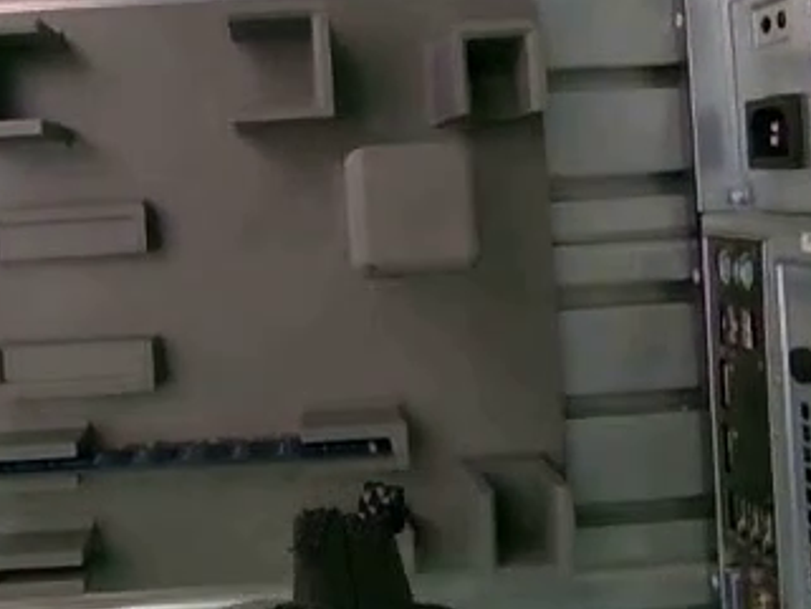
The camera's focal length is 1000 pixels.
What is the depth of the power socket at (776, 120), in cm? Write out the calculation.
Physical size ≈ 2.4 cm
Edges: (776, 94), (776, 168)
Size in pixels = 168 - 94 = 74 px
Distance from the camera = focal length · physical size / size in pixels = 1000 · 2.4 / 74 = 32.4 cm
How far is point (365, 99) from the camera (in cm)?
36.0
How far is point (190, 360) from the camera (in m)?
0.355
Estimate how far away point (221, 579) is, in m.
0.353
